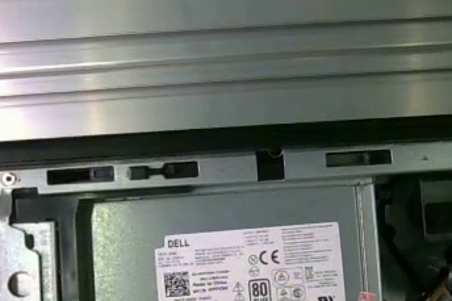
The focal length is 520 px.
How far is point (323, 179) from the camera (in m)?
0.213
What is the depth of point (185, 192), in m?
0.217
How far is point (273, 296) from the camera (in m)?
0.216
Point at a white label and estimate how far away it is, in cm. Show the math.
Position in the image: (266, 279)
Edge pixels: (156, 288), (341, 273)
Apparent size = √((341 − 156)² + (288 − 273)²) = 186 px
Real size ≈ 7.7 cm
Distance = focal length × real size ÷ apparent size = 520 × 7.7 ÷ 186 = 21.5 cm
